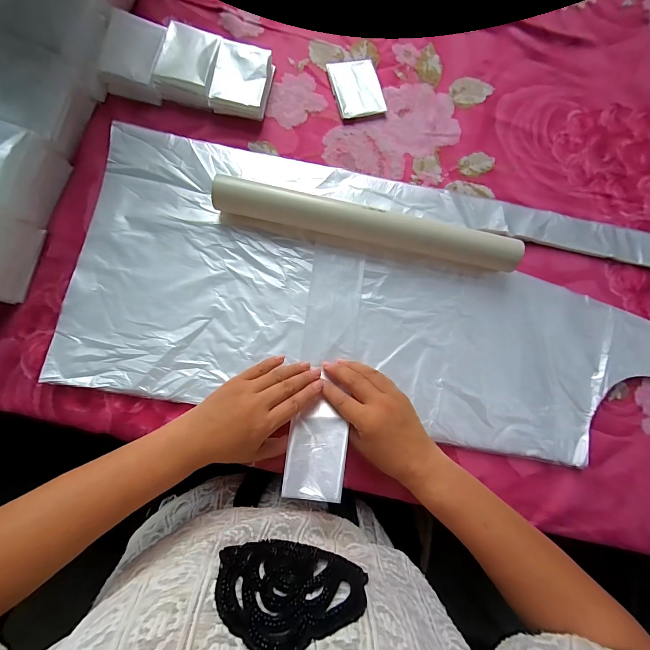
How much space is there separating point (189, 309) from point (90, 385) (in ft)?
0.423

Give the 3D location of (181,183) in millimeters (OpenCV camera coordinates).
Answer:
(-173, -171, 372)

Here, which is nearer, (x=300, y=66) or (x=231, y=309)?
(x=231, y=309)

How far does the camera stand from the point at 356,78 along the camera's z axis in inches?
16.33

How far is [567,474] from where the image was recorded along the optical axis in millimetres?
354

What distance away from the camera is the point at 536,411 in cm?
36.1

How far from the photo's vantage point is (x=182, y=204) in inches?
14.49

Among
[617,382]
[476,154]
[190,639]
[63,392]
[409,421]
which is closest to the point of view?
[190,639]

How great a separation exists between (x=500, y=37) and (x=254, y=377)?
58.1 centimetres

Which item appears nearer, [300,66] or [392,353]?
[392,353]

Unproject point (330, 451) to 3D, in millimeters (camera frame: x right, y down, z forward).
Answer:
(6, 129, 313)

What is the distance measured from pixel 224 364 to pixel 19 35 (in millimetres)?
407

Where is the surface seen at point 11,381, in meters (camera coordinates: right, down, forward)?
(-0.341, 0.062, 0.336)

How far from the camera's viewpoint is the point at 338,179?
387mm

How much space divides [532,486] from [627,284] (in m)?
0.288

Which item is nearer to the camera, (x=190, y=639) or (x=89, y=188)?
(x=190, y=639)

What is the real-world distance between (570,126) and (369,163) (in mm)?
293

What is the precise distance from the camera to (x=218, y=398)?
0.300 meters

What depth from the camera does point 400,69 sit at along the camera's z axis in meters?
0.429

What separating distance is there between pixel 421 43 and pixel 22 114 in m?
0.498

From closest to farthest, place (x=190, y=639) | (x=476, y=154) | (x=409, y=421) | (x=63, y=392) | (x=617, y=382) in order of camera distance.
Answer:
(x=190, y=639)
(x=409, y=421)
(x=63, y=392)
(x=617, y=382)
(x=476, y=154)

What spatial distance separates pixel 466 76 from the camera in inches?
17.05

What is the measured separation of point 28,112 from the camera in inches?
12.40
